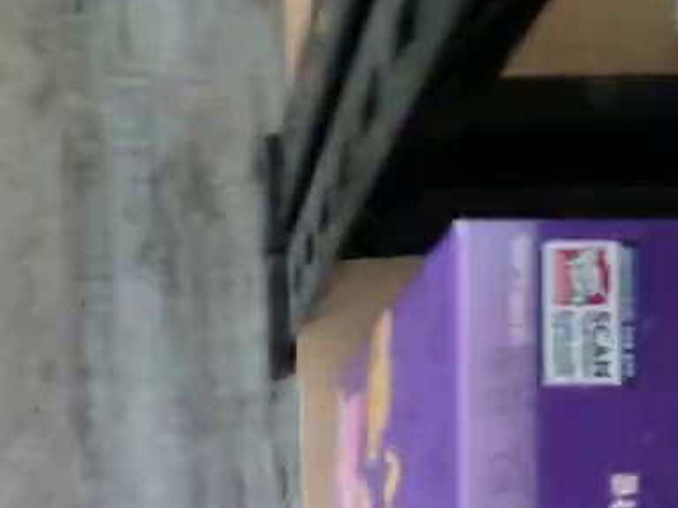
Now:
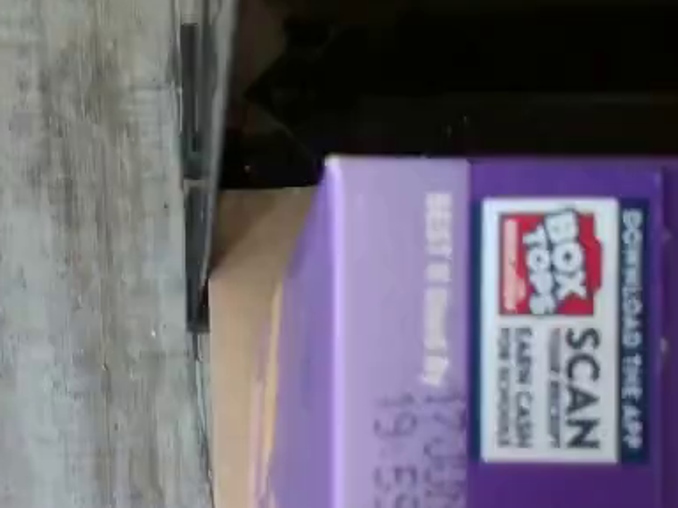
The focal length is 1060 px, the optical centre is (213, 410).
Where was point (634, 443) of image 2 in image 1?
[630, 374]
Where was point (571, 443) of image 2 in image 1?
[595, 374]
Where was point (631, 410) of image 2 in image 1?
[628, 356]
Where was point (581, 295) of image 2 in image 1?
[599, 294]
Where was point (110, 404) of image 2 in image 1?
[202, 439]
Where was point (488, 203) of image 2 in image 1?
[546, 244]
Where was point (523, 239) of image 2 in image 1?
[566, 263]
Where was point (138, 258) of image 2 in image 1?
[226, 320]
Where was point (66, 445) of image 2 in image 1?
[167, 472]
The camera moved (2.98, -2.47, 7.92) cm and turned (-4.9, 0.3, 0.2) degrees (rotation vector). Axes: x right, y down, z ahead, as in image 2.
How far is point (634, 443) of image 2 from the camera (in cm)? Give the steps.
Match in image 1: (630, 374)
Lens distortion: small
Without the rotation = (630, 374) rotated by (4.9, -0.3, -0.2) degrees = (626, 281)
Disparity in y = 281 - 443 = -162 px
Pixels from centre = 281 - 410 = -129 px
Depth = (focal length * move down - pixels from centre * move ahead) / disparity = (1060 * (-2.47) - (-129) * 7.92) / (-162) = (-2618.2 - (-1021.68)) / (-162) = -1596.52 / (-162) = 9.9 cm
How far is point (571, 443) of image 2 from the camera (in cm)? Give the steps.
Match in image 1: (595, 374)
Lens distortion: small
Without the rotation = (595, 374) rotated by (4.9, -0.3, -0.2) degrees = (591, 282)
Disparity in y = 282 - 443 = -161 px
Pixels from centre = 282 - 410 = -128 px
Depth = (focal length * move down - pixels from centre * move ahead) / disparity = (1060 * (-2.47) - (-128) * 7.92) / (-161) = (-2618.2 - (-1013.76)) / (-161) = -1604.44 / (-161) = 10.0 cm
